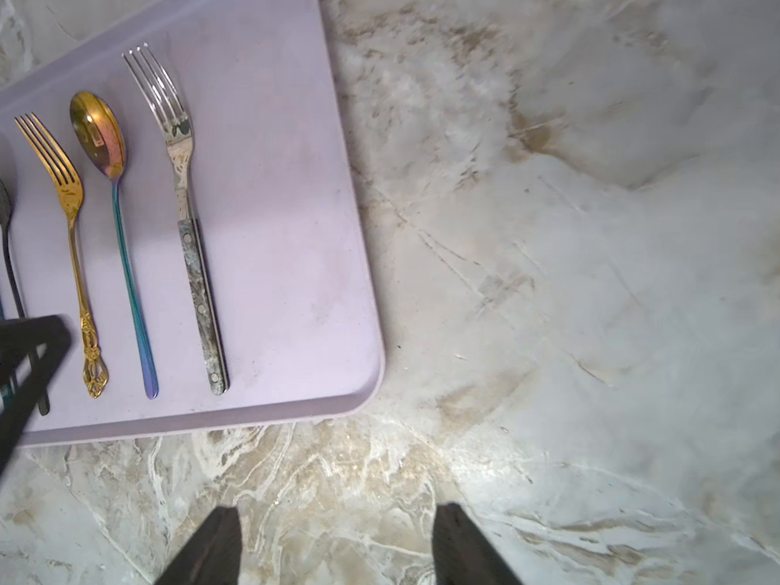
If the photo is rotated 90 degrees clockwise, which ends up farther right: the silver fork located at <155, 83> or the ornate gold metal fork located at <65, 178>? The silver fork.
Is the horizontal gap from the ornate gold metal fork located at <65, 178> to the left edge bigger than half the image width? No.
